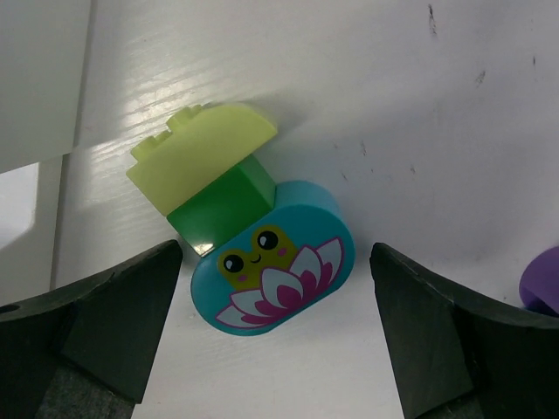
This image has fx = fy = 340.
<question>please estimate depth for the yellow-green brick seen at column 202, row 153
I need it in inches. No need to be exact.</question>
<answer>4</answer>
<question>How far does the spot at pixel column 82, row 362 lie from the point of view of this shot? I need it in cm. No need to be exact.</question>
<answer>8</answer>
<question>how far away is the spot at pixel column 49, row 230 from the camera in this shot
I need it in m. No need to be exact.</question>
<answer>0.14</answer>
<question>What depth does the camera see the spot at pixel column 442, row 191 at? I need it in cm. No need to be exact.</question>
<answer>14</answer>
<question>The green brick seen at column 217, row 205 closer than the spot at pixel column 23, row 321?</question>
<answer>No.</answer>
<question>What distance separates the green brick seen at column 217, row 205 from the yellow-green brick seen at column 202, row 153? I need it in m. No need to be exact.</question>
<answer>0.02</answer>
